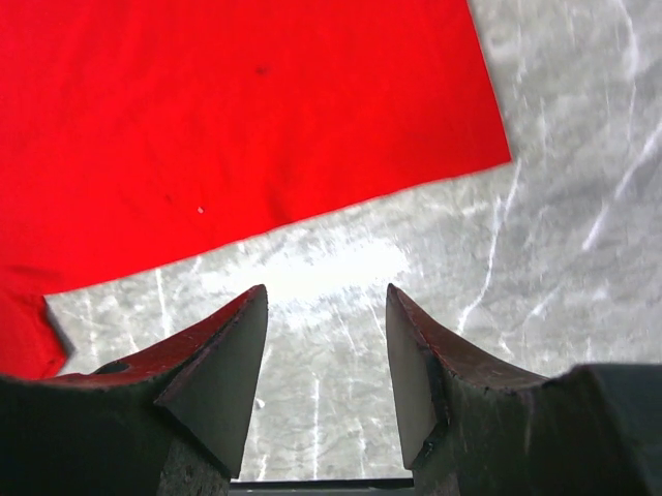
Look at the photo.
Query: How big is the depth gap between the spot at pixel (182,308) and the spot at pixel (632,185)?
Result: 11.2cm
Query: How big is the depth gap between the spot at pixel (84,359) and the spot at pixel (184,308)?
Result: 5.5cm
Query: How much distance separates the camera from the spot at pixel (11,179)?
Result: 31.8cm
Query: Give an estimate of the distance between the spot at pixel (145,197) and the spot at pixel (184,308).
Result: 8.6cm
